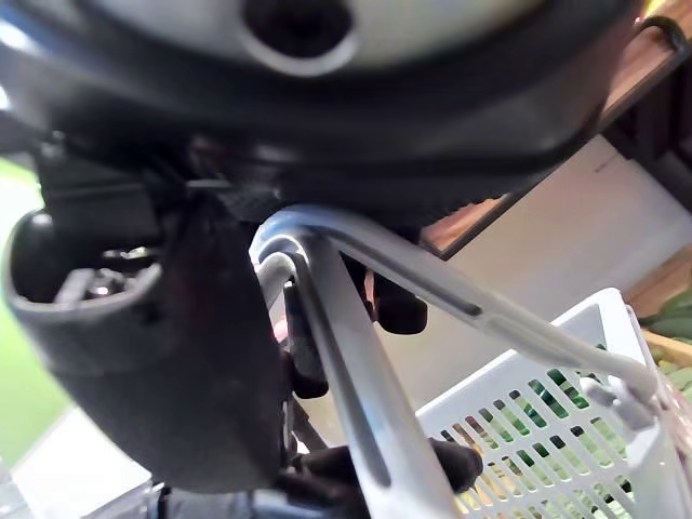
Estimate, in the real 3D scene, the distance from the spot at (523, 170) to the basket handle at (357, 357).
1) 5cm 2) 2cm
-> 1) 5cm
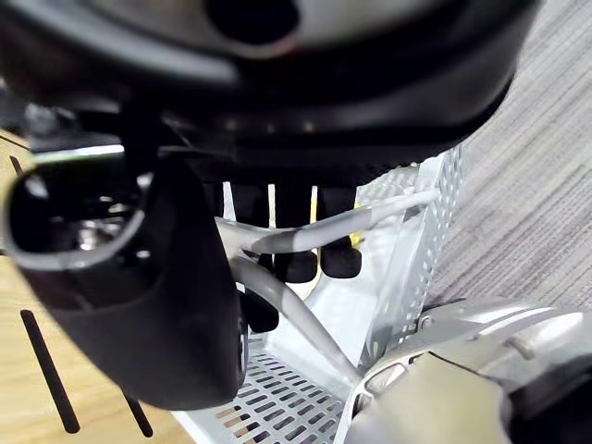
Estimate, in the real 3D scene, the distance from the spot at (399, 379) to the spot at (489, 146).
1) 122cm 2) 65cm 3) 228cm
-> 2) 65cm
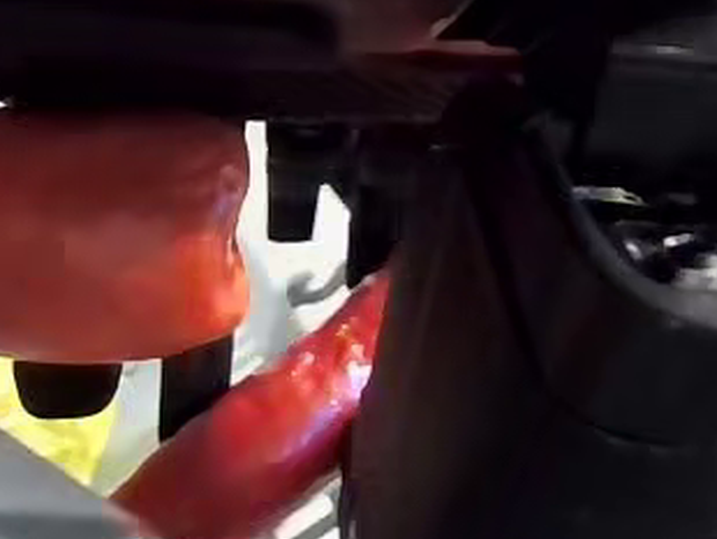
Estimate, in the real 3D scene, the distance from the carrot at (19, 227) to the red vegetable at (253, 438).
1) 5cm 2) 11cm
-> 1) 5cm
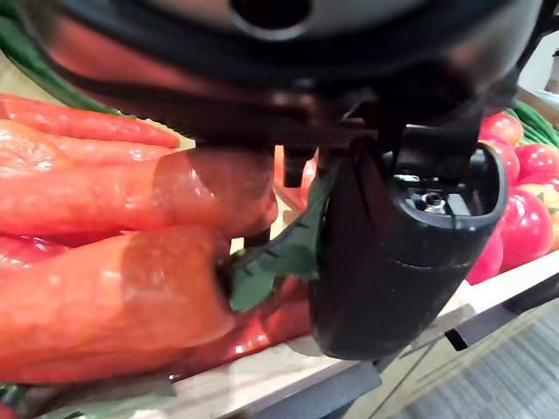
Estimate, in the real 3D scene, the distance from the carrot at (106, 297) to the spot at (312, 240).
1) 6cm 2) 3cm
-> 1) 6cm
